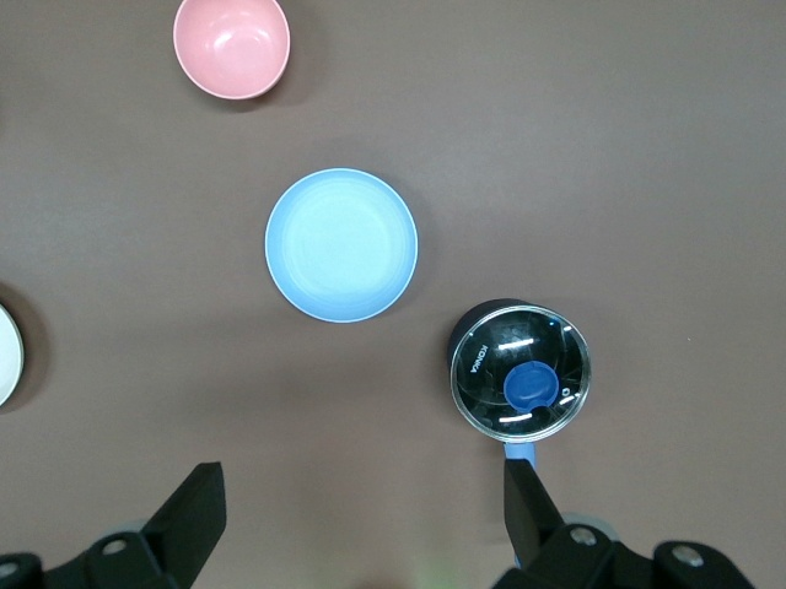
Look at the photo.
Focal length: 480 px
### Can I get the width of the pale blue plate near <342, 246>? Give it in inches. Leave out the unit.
7.8

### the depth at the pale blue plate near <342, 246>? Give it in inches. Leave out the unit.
25.1

